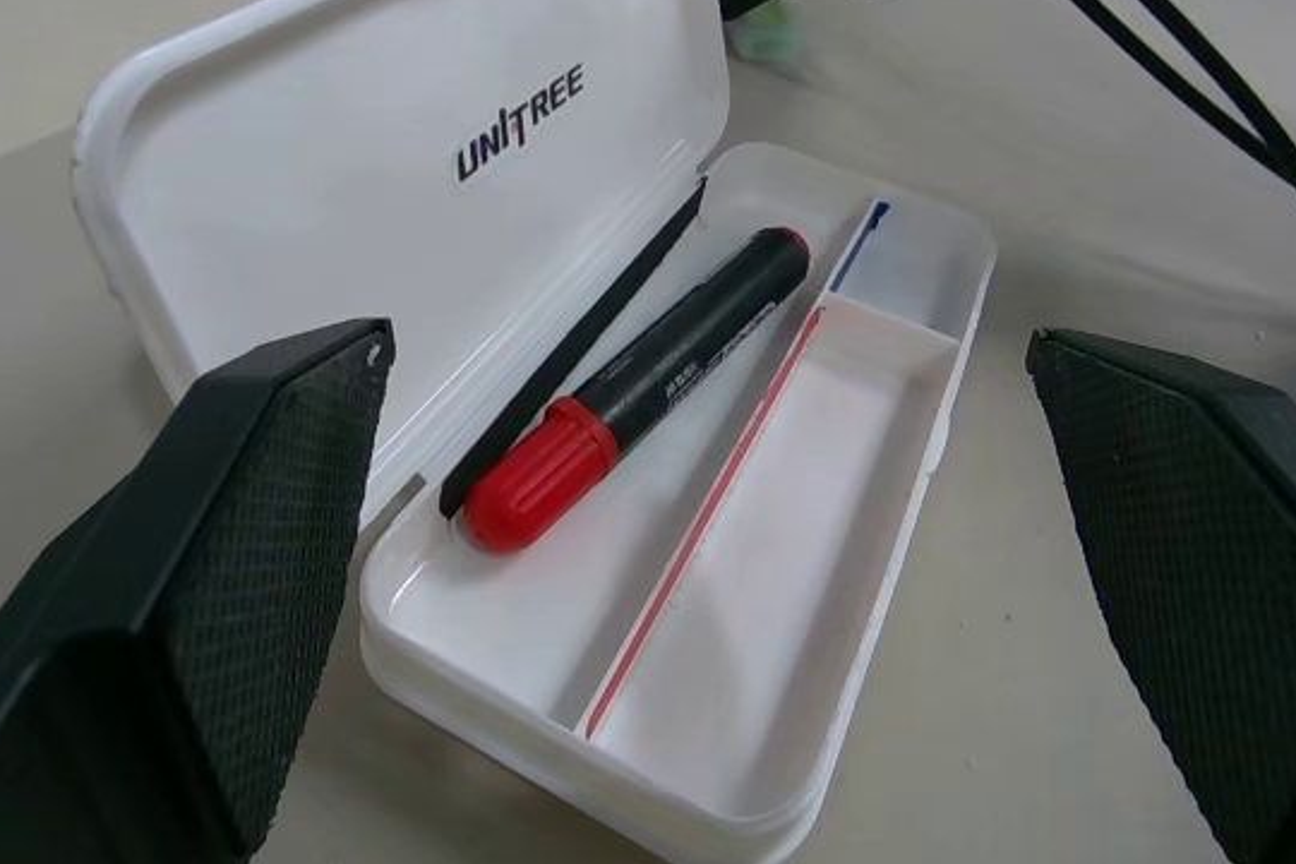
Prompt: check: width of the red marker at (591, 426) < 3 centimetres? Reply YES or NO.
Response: YES

